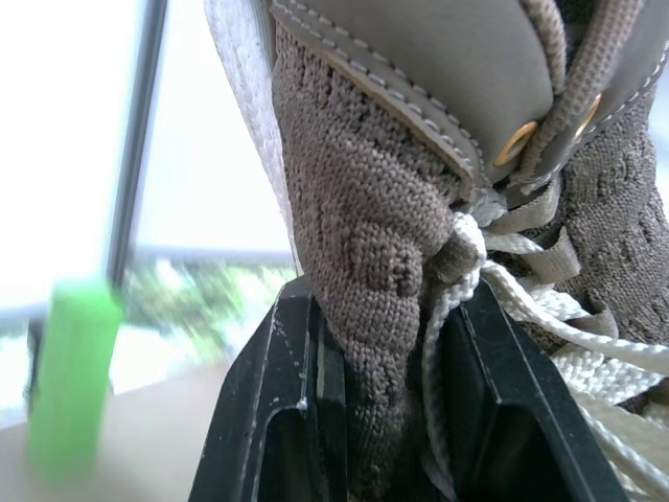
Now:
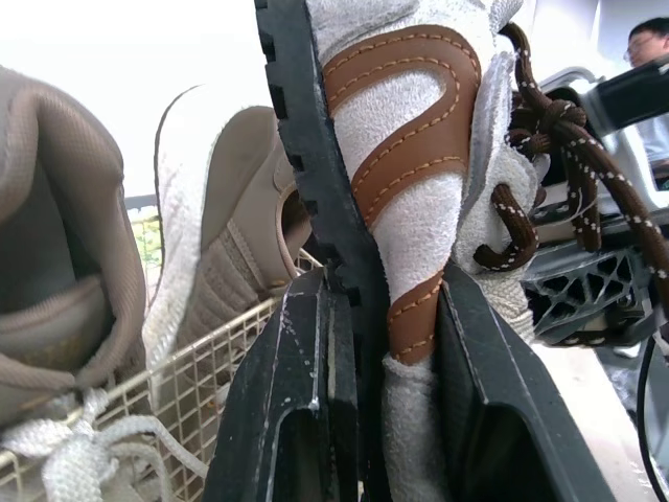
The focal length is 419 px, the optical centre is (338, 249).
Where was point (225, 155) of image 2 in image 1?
hidden
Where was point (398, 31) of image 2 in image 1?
out of view
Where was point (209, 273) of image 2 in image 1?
hidden
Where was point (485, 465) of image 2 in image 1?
on the gripper
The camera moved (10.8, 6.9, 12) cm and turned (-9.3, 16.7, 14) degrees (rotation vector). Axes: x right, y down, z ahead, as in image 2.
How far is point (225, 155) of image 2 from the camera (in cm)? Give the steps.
Same point in image 1: hidden, so can't triangulate
Depth ~ 23.0 cm
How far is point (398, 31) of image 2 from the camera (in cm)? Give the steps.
Same point in image 1: out of view, so can't triangulate
Depth ~ 7.6 cm
